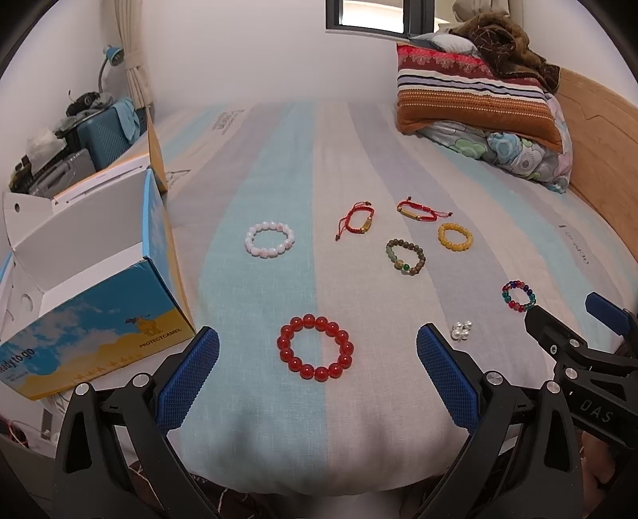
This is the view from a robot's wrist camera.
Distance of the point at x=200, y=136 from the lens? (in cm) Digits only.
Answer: 76.9
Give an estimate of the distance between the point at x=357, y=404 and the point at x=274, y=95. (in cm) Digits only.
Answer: 128.3
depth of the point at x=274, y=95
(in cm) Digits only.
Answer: 100.6
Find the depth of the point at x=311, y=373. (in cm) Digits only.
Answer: 21.2
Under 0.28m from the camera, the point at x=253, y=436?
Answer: Yes
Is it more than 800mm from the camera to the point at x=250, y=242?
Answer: No
